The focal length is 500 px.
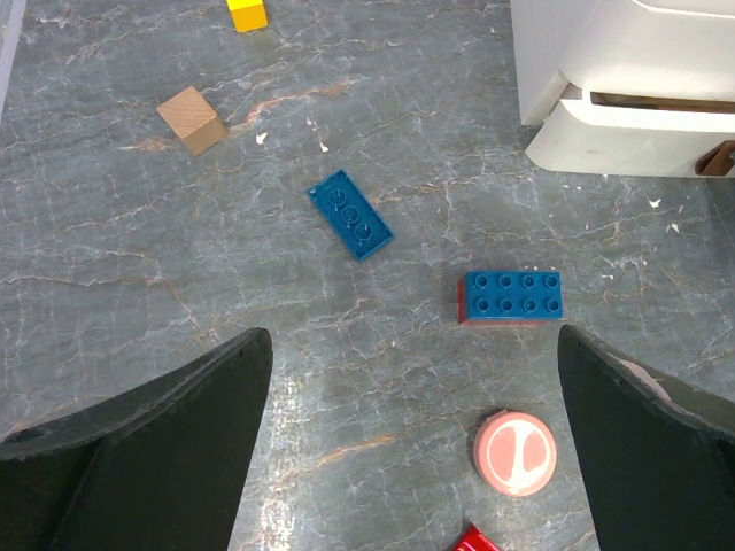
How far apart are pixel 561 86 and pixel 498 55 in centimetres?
9.1

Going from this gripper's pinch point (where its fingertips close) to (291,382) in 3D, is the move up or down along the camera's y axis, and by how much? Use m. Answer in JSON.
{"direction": "down", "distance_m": 0.055}

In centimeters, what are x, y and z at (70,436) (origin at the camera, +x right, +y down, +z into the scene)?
(-4.3, 2.4, 7.7)

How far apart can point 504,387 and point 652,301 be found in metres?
0.137

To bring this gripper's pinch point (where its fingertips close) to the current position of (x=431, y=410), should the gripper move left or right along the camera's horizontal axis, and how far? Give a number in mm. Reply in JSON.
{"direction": "right", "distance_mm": 31}

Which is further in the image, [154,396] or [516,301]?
[516,301]

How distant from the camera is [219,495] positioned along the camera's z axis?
11.2 centimetres

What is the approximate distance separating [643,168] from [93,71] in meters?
0.428

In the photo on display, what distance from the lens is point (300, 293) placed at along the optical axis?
0.360 m

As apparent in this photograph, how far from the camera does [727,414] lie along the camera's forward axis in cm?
7.7

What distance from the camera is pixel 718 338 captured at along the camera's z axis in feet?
1.167

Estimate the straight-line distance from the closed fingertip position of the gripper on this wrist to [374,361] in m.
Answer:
0.206

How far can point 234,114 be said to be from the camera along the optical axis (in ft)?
1.274

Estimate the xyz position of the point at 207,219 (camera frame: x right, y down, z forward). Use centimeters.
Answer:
(-11.4, -4.0, 37.0)

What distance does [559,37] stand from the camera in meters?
0.311

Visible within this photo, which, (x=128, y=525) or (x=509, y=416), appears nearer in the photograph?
(x=128, y=525)

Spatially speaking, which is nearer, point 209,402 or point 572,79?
point 209,402

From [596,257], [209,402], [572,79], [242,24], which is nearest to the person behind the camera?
[209,402]

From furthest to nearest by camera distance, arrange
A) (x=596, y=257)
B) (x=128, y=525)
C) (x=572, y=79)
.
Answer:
1. (x=596, y=257)
2. (x=572, y=79)
3. (x=128, y=525)

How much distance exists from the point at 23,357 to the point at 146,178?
0.144 metres

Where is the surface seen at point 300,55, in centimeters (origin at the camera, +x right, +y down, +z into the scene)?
(-5.2, -17.5, 40.0)

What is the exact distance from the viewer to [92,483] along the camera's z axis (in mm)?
70

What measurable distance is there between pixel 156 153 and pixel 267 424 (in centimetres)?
21.3

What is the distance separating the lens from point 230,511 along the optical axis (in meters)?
0.119

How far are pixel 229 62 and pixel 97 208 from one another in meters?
0.147

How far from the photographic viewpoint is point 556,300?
31.8cm

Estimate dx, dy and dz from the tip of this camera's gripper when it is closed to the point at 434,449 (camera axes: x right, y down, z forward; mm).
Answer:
(33, 101, 189)
